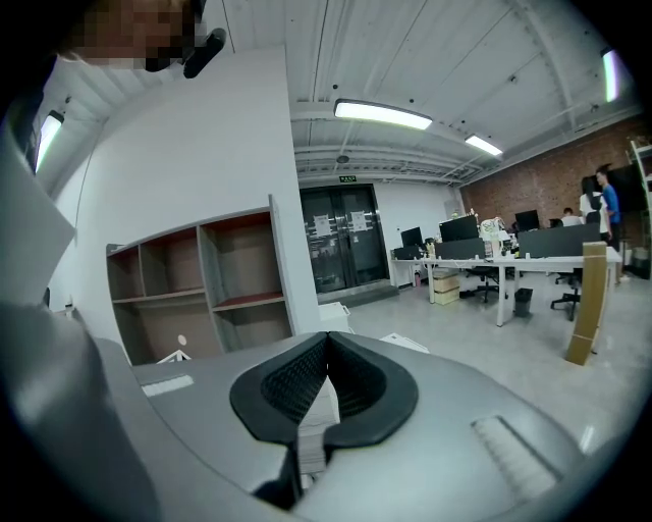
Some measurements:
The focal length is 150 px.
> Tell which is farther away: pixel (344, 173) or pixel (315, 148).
pixel (344, 173)
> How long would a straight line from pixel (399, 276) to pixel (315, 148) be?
3.2 meters
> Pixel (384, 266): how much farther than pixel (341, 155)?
1.5 meters
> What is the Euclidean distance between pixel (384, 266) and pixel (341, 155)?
2.6 meters
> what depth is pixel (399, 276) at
3.5 meters
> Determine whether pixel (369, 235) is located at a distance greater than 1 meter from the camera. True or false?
true
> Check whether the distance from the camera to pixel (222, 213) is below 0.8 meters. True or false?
true
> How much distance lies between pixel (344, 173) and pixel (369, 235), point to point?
1.5 meters
